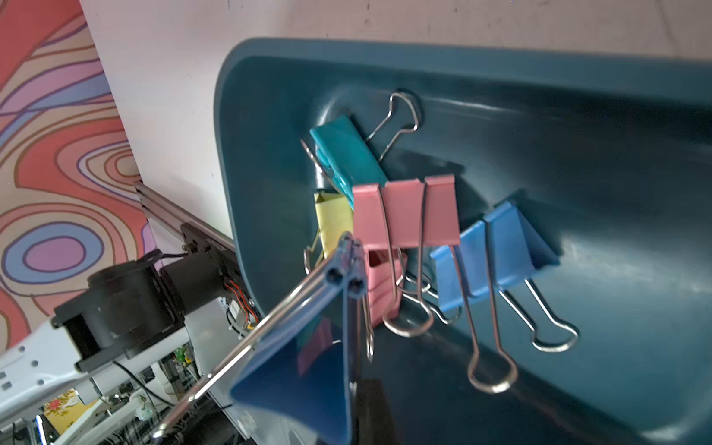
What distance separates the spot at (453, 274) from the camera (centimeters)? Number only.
14.5
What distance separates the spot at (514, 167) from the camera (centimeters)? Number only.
12.6
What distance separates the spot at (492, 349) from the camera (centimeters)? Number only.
16.3
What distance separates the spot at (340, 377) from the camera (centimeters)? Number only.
7.8
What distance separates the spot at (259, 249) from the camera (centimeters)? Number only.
20.7
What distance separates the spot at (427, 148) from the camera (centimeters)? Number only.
15.0
